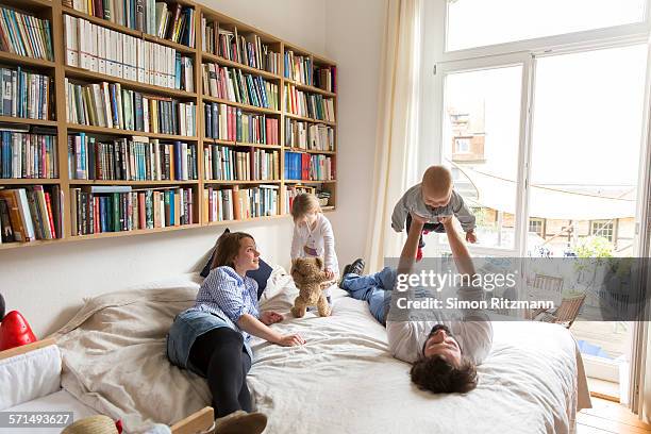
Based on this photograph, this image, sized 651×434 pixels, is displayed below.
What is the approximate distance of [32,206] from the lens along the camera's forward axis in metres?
1.73

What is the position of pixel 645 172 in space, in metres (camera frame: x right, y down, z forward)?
(1.85, -0.26, 2.36)

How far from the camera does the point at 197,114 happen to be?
2.44m

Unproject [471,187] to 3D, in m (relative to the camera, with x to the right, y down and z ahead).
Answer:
(1.15, -0.23, 3.20)

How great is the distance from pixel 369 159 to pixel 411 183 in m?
0.50

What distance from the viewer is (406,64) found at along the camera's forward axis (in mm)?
3246

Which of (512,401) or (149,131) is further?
(149,131)

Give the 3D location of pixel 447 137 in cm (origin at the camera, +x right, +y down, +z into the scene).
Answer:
(99, -64, 330)

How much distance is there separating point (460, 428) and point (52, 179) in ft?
6.19

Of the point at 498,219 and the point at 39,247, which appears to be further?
the point at 498,219

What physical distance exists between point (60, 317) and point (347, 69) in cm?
290

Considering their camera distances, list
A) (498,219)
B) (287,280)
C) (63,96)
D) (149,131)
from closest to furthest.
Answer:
(63,96) → (149,131) → (287,280) → (498,219)

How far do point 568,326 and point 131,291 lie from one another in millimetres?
2584

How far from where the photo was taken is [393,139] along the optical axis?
3328 millimetres

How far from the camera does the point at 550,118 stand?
9.47 feet

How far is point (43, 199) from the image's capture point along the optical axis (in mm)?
1748

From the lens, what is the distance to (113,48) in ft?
6.56

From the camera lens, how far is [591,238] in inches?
111

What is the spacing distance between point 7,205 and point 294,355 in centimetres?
133

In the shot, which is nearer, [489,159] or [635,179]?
[635,179]

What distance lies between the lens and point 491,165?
3107 mm

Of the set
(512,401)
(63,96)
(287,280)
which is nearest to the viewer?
(512,401)

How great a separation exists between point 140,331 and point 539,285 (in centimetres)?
262
